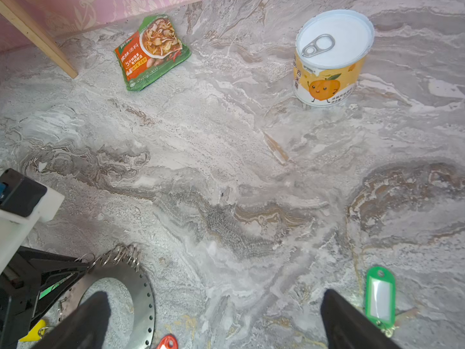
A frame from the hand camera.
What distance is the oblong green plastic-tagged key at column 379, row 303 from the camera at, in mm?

196 millimeters

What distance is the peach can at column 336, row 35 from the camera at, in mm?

231 millimeters

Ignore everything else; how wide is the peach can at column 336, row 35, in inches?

2.9 inches

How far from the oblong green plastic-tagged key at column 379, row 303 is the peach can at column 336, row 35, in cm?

25.1 centimeters

